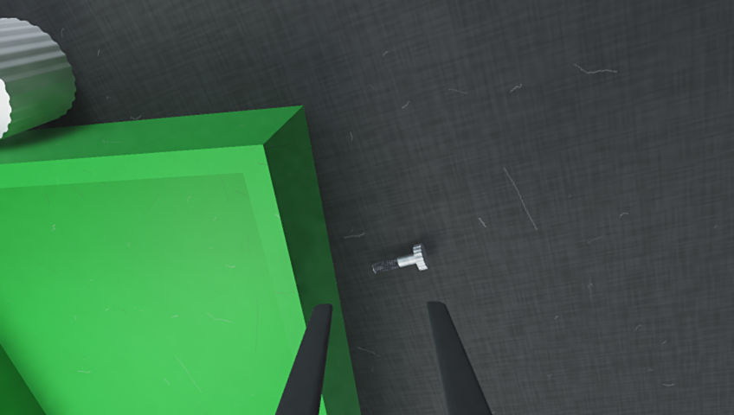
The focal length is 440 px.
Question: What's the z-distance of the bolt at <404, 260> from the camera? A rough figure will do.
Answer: 16 centimetres

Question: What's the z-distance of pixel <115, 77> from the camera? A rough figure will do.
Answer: 15 centimetres

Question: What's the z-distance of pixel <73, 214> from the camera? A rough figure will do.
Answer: 18 centimetres

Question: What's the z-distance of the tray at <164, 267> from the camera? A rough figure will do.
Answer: 19 centimetres

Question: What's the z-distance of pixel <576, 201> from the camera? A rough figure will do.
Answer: 15 centimetres

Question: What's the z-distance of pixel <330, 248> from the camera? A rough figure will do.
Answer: 17 centimetres

